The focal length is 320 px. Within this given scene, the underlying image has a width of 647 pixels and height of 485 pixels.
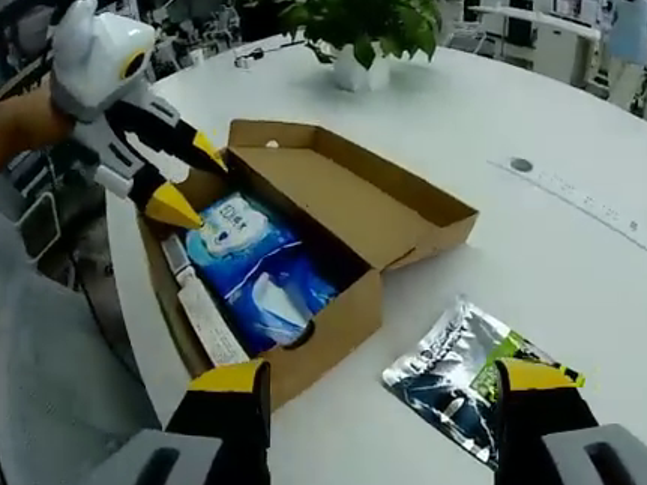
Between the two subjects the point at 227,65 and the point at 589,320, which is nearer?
the point at 589,320

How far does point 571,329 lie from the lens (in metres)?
0.24

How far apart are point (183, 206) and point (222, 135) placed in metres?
0.48

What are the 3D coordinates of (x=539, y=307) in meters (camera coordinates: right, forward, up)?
(0.218, 0.265, -0.071)

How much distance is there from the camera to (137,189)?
21.1 centimetres

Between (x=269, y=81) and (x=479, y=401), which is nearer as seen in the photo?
(x=479, y=401)

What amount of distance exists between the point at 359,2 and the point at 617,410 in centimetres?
75.2

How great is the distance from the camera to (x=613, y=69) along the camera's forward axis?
137.7 cm

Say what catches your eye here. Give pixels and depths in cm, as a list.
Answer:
- cardboard shoe box [349, 239]: 26.3 cm
- slim flat carton [206, 314]: 26.0 cm
- silver foil packet [469, 374]: 24.0 cm
- white round table [619, 277]: 25.5 cm

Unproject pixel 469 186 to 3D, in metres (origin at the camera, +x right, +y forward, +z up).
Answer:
(0.203, 0.407, 0.078)

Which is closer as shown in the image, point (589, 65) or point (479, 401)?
point (479, 401)

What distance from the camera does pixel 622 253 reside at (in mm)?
274

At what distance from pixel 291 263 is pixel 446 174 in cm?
27.2

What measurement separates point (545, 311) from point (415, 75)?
71.9 cm

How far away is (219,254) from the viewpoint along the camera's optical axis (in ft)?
1.09

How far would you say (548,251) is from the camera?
0.31 m

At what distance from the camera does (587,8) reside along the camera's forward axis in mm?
2474

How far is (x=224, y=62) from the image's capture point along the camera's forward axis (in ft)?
4.15
